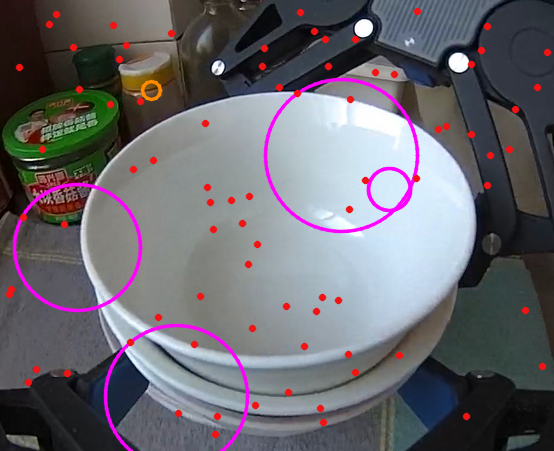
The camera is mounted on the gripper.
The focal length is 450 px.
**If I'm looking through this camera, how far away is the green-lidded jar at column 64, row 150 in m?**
Approx. 0.310 meters.

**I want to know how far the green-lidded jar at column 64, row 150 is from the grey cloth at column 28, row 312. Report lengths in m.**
Approx. 0.124 meters.

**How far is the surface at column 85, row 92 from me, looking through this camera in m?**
Approx. 0.375 meters.

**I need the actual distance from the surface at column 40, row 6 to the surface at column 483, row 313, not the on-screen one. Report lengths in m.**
Approx. 0.490 meters.

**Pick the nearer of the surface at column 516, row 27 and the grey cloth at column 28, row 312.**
The surface at column 516, row 27.

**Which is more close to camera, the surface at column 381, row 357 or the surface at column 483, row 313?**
The surface at column 381, row 357.

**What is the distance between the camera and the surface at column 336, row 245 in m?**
Approx. 0.163 meters.

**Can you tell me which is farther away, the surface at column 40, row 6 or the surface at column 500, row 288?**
The surface at column 40, row 6.

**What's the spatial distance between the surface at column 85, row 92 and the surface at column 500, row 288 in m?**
Approx. 0.387 meters.

